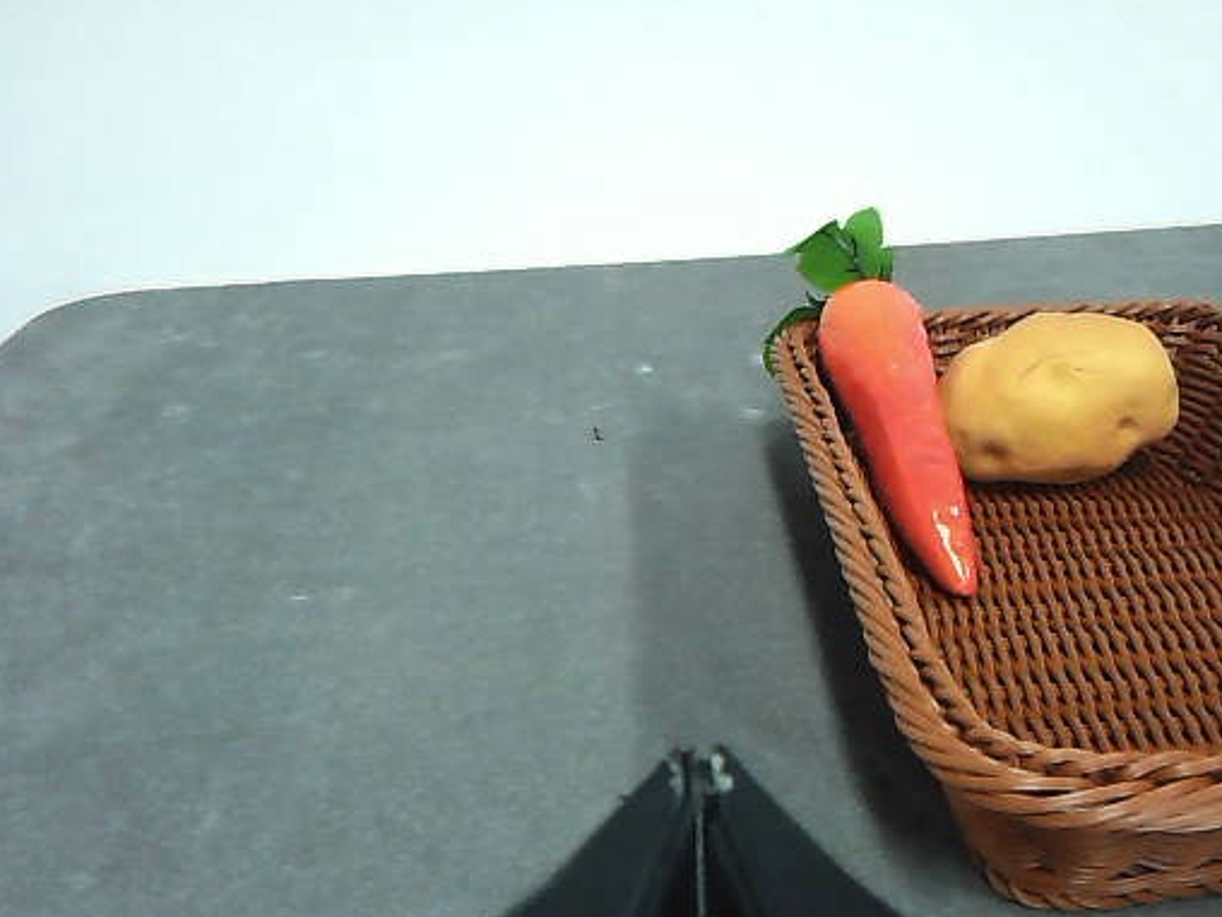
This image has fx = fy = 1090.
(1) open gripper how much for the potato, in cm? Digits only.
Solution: 8.5
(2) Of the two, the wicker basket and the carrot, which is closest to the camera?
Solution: wicker basket
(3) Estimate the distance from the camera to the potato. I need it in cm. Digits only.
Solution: 39.6
